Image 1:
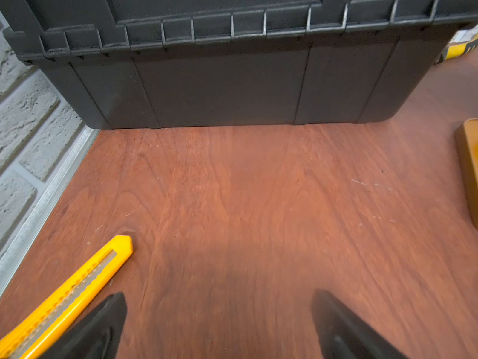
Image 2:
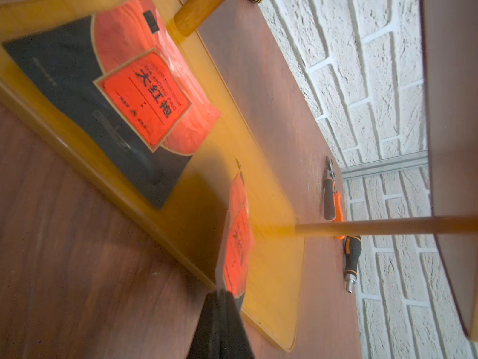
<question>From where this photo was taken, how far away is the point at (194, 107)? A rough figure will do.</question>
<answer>14 cm</answer>
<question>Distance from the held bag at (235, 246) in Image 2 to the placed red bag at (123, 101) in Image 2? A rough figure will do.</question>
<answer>9 cm</answer>
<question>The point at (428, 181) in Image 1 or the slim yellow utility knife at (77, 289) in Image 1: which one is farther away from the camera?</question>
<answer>the point at (428, 181) in Image 1</answer>
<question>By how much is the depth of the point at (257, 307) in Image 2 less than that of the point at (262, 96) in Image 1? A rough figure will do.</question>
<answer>6 cm</answer>
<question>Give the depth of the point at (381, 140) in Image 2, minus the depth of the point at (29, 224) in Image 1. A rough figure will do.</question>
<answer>38 cm</answer>
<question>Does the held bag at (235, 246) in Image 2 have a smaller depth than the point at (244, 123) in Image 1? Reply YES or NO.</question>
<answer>YES</answer>
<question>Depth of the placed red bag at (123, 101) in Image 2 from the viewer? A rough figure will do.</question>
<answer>9 cm</answer>
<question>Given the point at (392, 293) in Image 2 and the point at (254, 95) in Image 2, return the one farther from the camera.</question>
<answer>the point at (392, 293) in Image 2</answer>
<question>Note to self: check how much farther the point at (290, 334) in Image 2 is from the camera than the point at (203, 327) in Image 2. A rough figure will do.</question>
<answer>14 cm</answer>
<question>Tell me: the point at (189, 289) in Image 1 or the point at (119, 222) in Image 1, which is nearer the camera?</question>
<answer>the point at (189, 289) in Image 1</answer>
